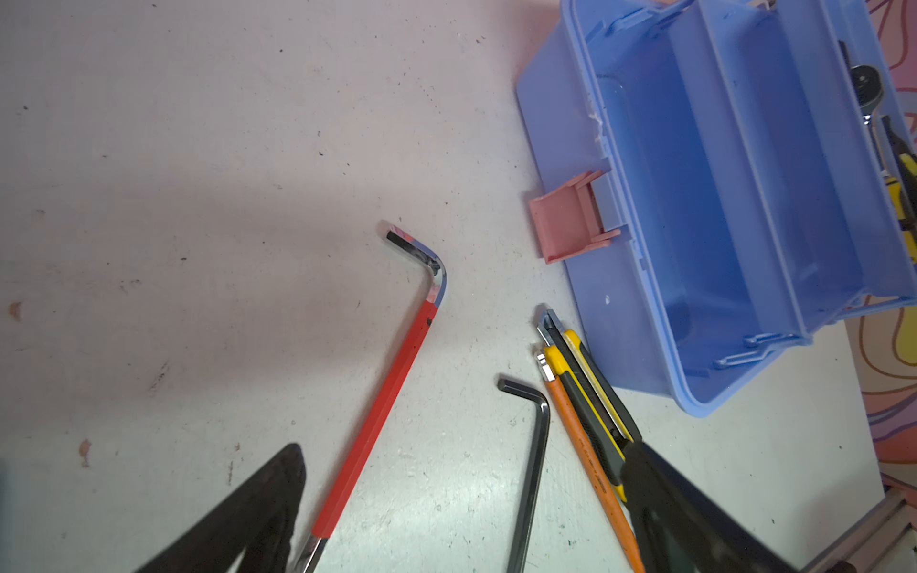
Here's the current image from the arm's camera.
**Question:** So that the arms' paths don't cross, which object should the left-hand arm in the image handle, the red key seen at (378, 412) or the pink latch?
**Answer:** the red key

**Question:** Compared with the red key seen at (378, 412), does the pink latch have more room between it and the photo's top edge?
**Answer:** no

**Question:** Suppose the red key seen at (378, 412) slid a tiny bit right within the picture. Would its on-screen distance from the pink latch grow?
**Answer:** no

